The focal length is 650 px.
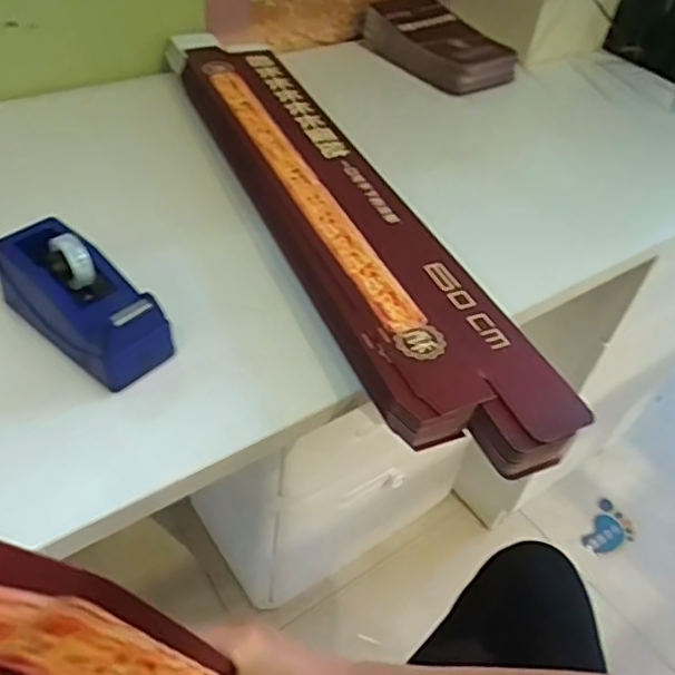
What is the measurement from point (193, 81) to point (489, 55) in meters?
0.430

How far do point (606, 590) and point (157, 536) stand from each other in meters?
0.903

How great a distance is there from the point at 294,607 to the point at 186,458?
0.772m

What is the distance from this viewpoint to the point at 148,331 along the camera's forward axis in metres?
0.496

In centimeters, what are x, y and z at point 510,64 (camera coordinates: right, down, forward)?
(25.8, -40.7, 96.6)

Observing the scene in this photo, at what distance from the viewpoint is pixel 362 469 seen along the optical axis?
3.330 ft

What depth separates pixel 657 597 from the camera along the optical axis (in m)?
1.311

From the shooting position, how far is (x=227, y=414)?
0.515m

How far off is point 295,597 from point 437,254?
805 mm

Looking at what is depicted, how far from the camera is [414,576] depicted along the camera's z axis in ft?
4.174

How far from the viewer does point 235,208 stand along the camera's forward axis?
2.271 feet

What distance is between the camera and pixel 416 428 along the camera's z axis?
0.473 metres

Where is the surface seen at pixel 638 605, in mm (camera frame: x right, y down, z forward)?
(604, 537, 1301)

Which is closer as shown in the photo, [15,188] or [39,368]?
[39,368]

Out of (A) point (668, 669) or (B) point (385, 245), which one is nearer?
(B) point (385, 245)

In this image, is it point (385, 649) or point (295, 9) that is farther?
point (385, 649)

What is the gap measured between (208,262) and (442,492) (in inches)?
35.16

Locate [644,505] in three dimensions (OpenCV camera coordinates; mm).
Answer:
(699, 382, 1480)

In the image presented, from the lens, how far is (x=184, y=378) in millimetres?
525

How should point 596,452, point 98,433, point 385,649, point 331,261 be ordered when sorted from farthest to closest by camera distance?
point 596,452 → point 385,649 → point 331,261 → point 98,433

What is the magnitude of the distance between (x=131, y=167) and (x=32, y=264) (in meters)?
0.278

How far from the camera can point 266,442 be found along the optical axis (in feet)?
1.686

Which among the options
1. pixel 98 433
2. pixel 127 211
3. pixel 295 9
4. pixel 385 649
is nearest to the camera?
pixel 98 433
